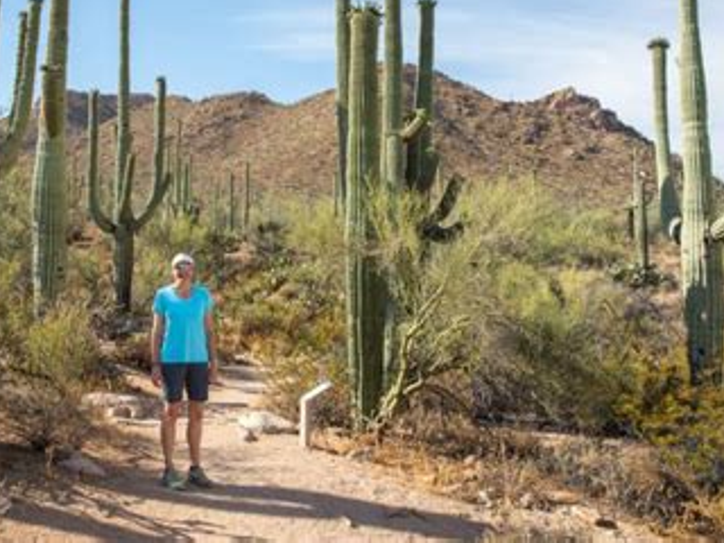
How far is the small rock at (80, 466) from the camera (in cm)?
671.9
